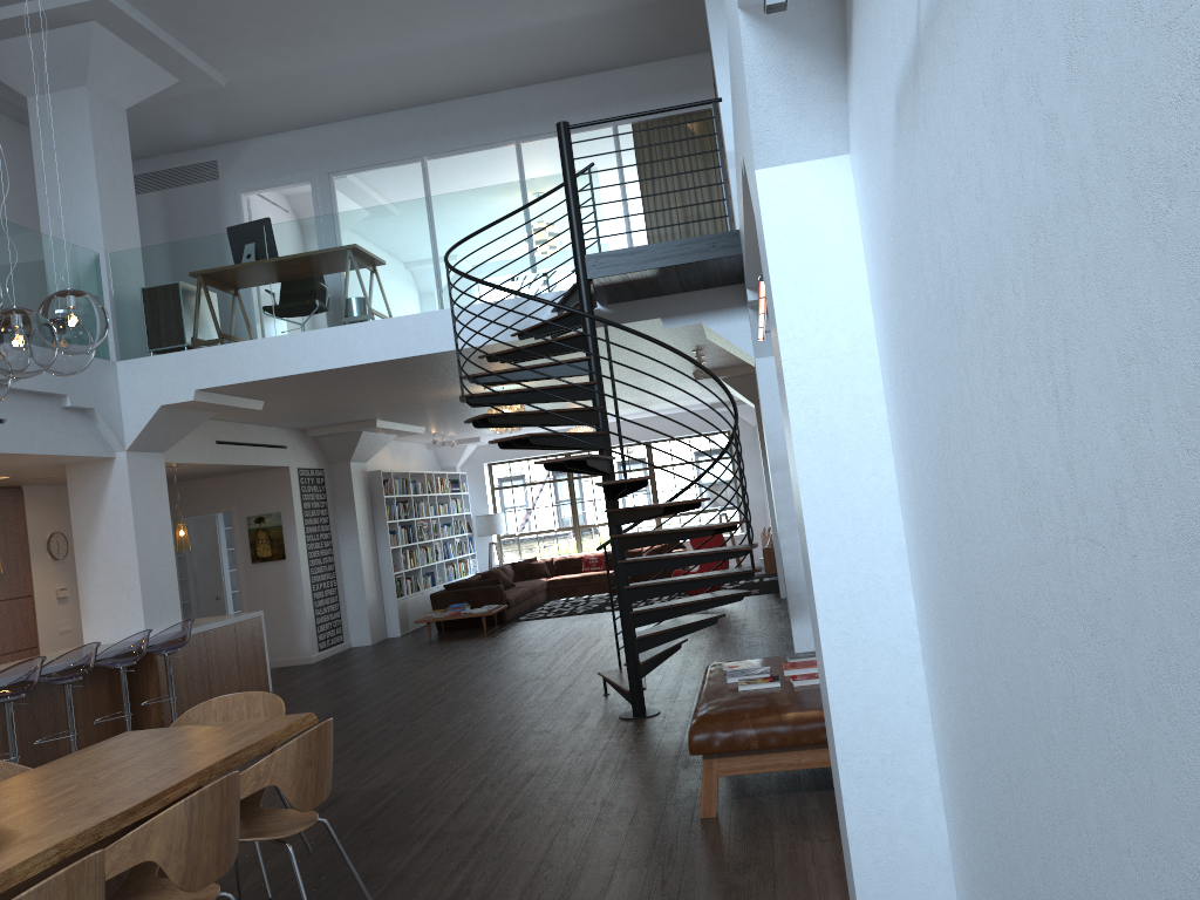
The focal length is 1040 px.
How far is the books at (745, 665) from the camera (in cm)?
620.9
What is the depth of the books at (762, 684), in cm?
561.6
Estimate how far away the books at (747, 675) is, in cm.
588.6
